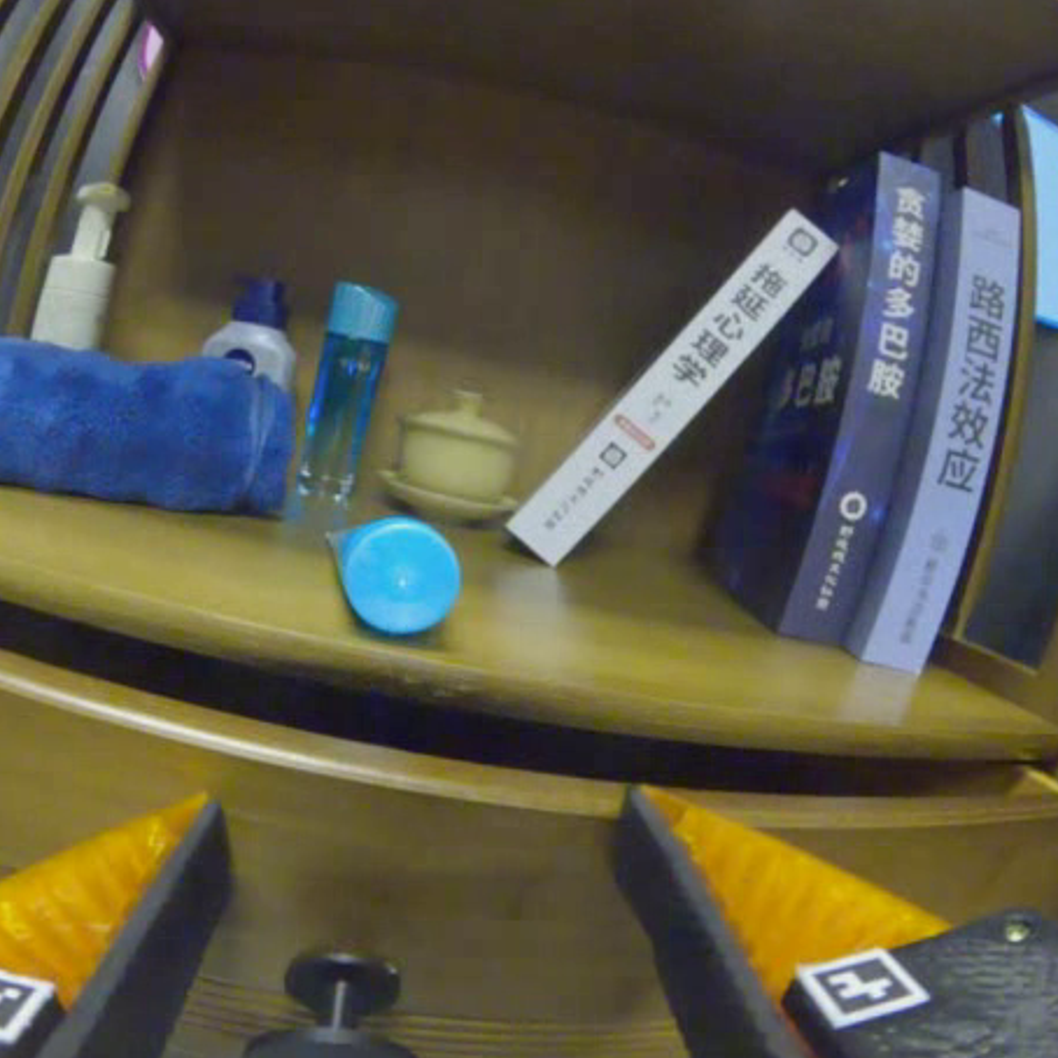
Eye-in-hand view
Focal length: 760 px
- Dragging both straight at the camera, does the blue round cap at column 397, row 576 reach it before the cream lidded cup?
= yes
- If the picture stays fixed, which way must the frame move to put the blue towel at column 89, row 425 in the centre, right or left?
= left
- For which would a laser rangefinder at the camera measure a longer light flight time: the cream lidded cup or the blue round cap at column 397, row 576?
= the cream lidded cup
- Facing the lens head-on, would the blue towel at column 89, row 425 be off to your right or left?
= right
